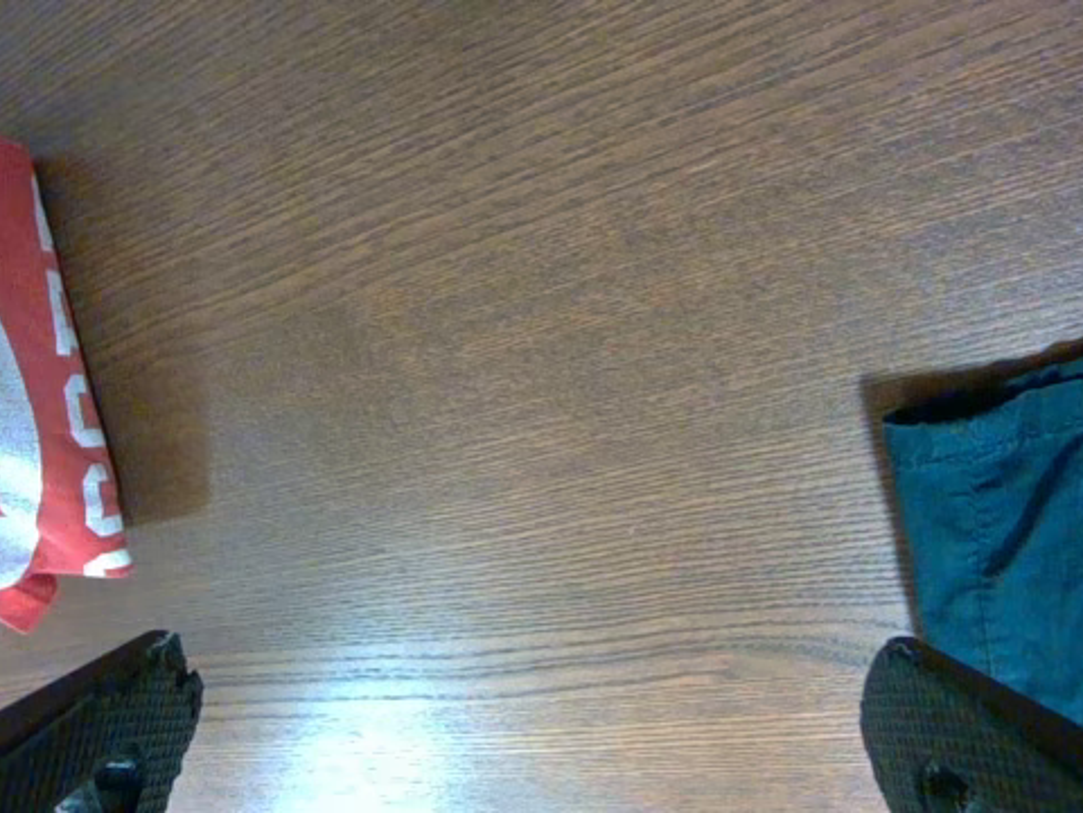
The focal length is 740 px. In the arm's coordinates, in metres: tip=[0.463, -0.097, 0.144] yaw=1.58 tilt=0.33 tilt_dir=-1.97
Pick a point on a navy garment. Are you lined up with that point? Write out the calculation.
Navy garment: at (1079, 470)
Where the gripper would land: (675, 381)
Offset right in the picture ~ 0.113 m
Offset up in the picture ~ -0.014 m
Picture right, in the arm's axes = (cos(yaw), sin(yaw)) = (cos(1.58), sin(1.58)) = (-0.009, 1.000)
Picture up, in the arm's axes = (-sin(yaw), cos(yaw)) = (-1.000, -0.009)
Move = offset right * picture right + offset up * picture up = 0.113 * (-0.009, 1.000) + (-0.014) * (-1.000, -0.009) = (0.013, 0.113) m
Target = tip + move = (0.463, -0.097) + (0.013, 0.113) = (0.476, 0.016) m
Length of the move = sqrt(0.013**2 + 0.113**2) = 0.114 m
Lined up (within 0.02 m)? 0.114 >= 0.02, so no
